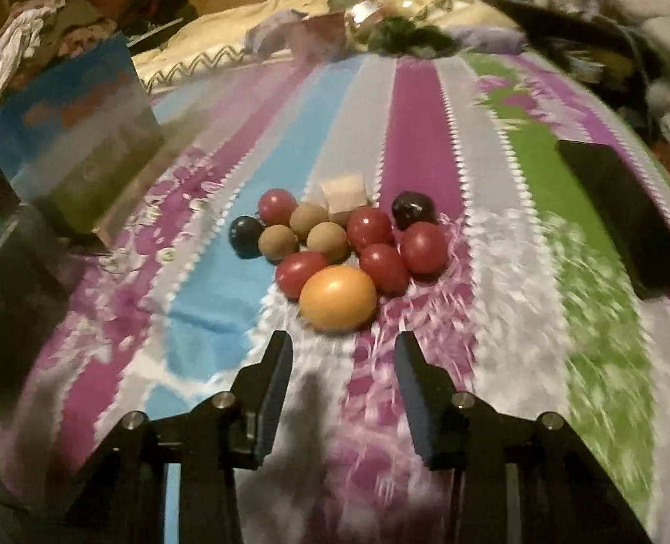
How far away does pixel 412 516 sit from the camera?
94mm

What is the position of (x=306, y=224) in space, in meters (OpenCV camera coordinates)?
(-0.018, -0.030, 0.194)

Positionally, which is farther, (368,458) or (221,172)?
(221,172)

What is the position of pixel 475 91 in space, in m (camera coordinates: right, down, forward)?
(0.166, -0.214, 0.295)

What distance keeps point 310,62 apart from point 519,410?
0.599 metres

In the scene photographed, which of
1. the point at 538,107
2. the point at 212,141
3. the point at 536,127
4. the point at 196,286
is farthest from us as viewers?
the point at 212,141

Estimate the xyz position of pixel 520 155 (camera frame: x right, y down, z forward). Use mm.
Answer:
(155, -97, 212)

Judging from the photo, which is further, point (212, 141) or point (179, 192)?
point (212, 141)

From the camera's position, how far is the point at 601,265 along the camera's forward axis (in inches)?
5.46

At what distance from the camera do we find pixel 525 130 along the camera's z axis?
0.759 ft

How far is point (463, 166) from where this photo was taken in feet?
0.714

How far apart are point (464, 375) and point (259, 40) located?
0.717 metres

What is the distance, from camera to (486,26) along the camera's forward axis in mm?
424

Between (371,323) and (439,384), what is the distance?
2.96 inches

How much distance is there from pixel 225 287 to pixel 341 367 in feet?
0.308

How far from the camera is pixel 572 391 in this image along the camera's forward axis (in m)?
0.107

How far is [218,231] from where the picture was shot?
0.226 m

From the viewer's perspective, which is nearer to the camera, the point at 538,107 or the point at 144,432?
the point at 144,432

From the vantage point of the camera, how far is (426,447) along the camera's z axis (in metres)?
0.069

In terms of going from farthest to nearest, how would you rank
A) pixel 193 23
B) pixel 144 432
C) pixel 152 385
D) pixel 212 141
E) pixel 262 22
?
1. pixel 193 23
2. pixel 262 22
3. pixel 212 141
4. pixel 152 385
5. pixel 144 432

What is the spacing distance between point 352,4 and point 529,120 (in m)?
0.621

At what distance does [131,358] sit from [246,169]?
0.639 feet

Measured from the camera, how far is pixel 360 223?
0.581 ft
